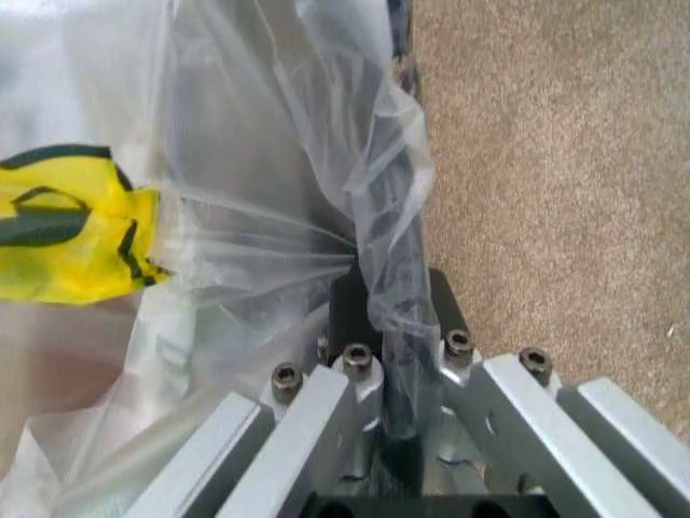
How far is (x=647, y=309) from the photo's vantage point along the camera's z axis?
1.005 ft

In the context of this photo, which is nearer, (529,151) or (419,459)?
(419,459)

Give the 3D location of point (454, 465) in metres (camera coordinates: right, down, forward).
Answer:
(0.030, 0.040, 0.092)

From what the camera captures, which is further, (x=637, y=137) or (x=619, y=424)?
(x=637, y=137)

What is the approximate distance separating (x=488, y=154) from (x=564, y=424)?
12.18 inches

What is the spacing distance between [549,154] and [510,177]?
0.133 feet

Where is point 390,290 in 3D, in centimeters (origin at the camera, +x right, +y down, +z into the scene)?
(1.4, 0.6, 9.9)

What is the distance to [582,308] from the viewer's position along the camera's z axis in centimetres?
31.2

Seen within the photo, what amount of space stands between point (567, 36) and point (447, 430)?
1.248 feet

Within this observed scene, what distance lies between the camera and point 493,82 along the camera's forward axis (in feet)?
1.14

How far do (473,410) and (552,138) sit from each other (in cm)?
32.5

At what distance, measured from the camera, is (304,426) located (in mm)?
69

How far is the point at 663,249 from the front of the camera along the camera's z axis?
0.31 metres

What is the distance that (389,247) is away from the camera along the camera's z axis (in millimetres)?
101

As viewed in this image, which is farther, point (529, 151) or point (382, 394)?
point (529, 151)

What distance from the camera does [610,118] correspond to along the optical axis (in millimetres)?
331

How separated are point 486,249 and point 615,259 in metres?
0.11

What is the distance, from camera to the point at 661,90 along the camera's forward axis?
0.33 metres

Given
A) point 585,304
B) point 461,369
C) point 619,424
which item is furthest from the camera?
point 585,304

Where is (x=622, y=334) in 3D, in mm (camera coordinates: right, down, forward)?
(248, 47, 306)

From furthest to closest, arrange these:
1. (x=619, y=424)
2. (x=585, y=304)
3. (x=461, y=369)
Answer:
(x=585, y=304)
(x=461, y=369)
(x=619, y=424)

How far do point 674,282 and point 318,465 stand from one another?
15.07 inches

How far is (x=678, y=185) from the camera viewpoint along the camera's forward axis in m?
0.32
